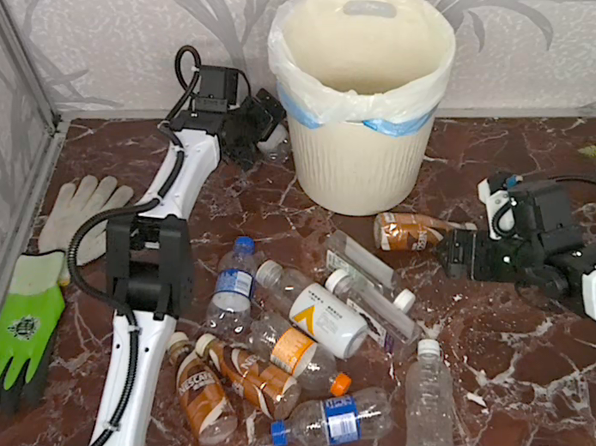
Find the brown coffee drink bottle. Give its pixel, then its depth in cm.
(393, 231), 100.1 cm
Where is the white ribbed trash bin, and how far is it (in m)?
(361, 89), 0.857 m
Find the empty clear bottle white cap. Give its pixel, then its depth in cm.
(428, 369), 89.1 cm
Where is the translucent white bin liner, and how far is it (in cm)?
(390, 51), 106.7 cm
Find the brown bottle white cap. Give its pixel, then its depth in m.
(203, 391), 0.842 m
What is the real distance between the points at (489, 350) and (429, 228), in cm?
20.4
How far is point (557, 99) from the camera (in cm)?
127.6
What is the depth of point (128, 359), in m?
0.717
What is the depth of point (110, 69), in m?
1.201
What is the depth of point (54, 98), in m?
1.252
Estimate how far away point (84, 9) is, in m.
1.096
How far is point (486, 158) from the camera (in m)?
1.183
